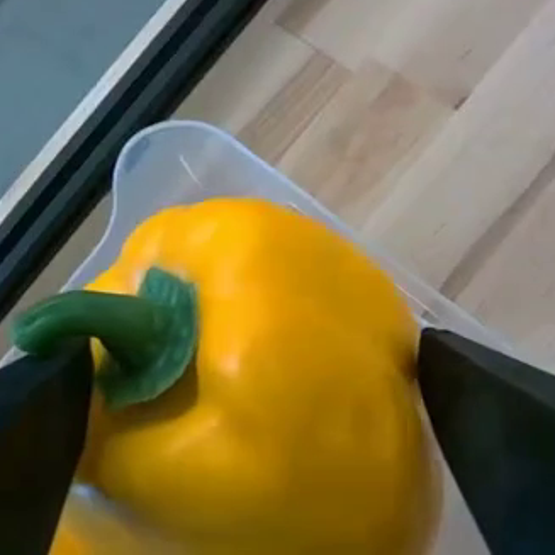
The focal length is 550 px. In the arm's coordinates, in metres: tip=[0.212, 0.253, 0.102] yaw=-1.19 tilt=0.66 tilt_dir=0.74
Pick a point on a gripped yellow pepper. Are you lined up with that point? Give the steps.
Gripped yellow pepper: at (258, 452)
Where the gripper would land if lowered vertically: (259, 351)
Offset right in the image ~ 0.004 m
Offset up in the image ~ -0.018 m
Image right, in the arm's axes = (cos(yaw), sin(yaw)) = (cos(-1.19), sin(-1.19)) = (0.372, -0.928)
Image up, in the arm's axes = (-sin(yaw), cos(yaw)) = (0.928, 0.372)
Move = offset right * image right + offset up * image up = 0.004 * (0.372, -0.928) + (-0.018) * (0.928, 0.372) = (-0.015, -0.010) m
New position = tip + move = (0.212, 0.253) + (-0.015, -0.010) = (0.197, 0.243) m
Length of the move = sqrt((-0.015)**2 + (-0.010)**2) = 0.018 m
Lined up (within 0.02 m)? 0.018 < 0.02, so yes
